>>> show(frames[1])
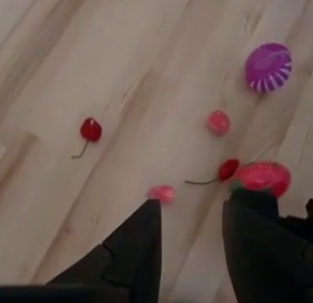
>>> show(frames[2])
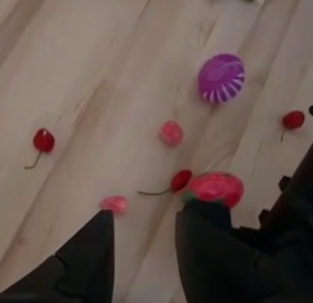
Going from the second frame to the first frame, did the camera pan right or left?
Left.
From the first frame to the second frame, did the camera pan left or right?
Right.
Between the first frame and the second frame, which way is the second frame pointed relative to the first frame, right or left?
Right.
